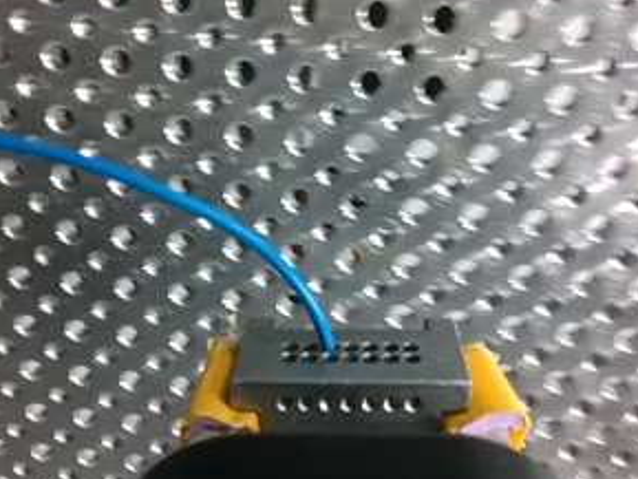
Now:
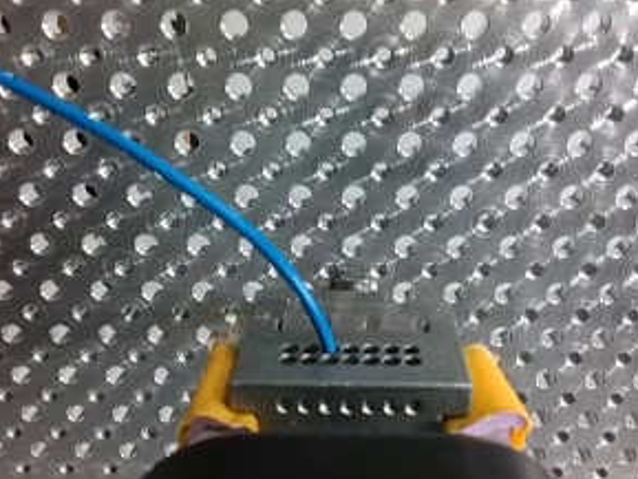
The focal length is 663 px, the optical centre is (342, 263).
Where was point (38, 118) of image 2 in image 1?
out of view
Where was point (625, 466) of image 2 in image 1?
out of view
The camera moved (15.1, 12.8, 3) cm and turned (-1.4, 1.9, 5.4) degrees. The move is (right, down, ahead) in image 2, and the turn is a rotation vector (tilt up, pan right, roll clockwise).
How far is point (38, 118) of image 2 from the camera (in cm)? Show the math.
Same point in image 1: out of view, so can't triangulate
Depth by eye ≈ 23.7 cm
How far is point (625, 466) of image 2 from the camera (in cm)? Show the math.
Same point in image 1: out of view, so can't triangulate
Depth by eye ≈ 29.4 cm
